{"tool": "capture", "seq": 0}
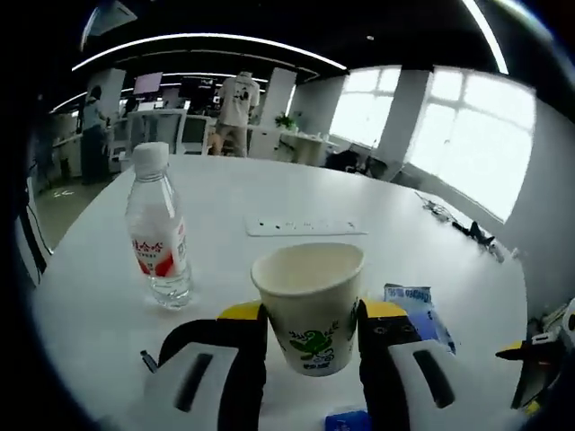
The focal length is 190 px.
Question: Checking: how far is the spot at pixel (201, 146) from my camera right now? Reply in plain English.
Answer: Along the camera's viewing axis, the spot at pixel (201, 146) is 5.3 feet out.

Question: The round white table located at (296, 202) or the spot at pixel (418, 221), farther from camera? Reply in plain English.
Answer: Measured from the camera, the farther of the round white table located at (296, 202) and the spot at pixel (418, 221) is the spot at pixel (418, 221).

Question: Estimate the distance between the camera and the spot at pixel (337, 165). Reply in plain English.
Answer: The spot at pixel (337, 165) lies at roughly 8.2 feet from the camera.

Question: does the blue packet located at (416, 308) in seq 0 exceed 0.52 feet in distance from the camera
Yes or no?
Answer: yes

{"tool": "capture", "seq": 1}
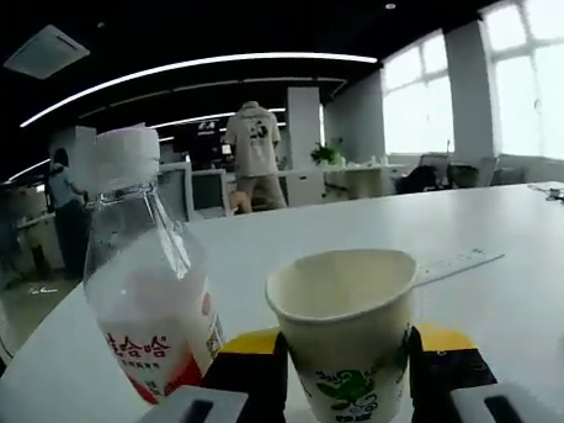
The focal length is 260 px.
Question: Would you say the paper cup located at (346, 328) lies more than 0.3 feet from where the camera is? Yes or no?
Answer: no

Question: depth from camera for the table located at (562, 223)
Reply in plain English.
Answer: The table located at (562, 223) appears at a camera distance of 1.1 feet.

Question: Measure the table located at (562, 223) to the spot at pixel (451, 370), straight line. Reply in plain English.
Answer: The vector from the table located at (562, 223) to the spot at pixel (451, 370) has a length of 2.2 feet.

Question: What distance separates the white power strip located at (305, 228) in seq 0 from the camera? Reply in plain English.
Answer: The camera depth at the white power strip located at (305, 228) in seq 0 is 1.3 feet.

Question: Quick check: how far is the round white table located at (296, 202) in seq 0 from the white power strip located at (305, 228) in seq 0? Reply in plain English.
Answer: The actual distance between the round white table located at (296, 202) in seq 0 and the white power strip located at (305, 228) in seq 0 is close to 0.4 feet.

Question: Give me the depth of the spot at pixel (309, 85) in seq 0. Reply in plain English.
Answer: Measured from the camera, the spot at pixel (309, 85) in seq 0 is 16.2 feet away.

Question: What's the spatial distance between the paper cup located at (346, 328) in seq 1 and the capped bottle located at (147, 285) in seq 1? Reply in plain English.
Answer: A straight line from the paper cup located at (346, 328) in seq 1 to the capped bottle located at (147, 285) in seq 1 would be 0.2 feet long.

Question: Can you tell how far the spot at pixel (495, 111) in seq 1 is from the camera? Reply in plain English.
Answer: Measured from the camera, the spot at pixel (495, 111) in seq 1 is 6.1 feet away.

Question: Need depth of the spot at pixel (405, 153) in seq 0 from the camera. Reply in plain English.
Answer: The spot at pixel (405, 153) in seq 0 has a depth from the camera of 7.8 feet.

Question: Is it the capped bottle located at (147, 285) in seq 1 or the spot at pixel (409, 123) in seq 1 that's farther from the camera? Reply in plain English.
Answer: Of the capped bottle located at (147, 285) in seq 1 and the spot at pixel (409, 123) in seq 1, the more remote from the camera is the spot at pixel (409, 123) in seq 1.

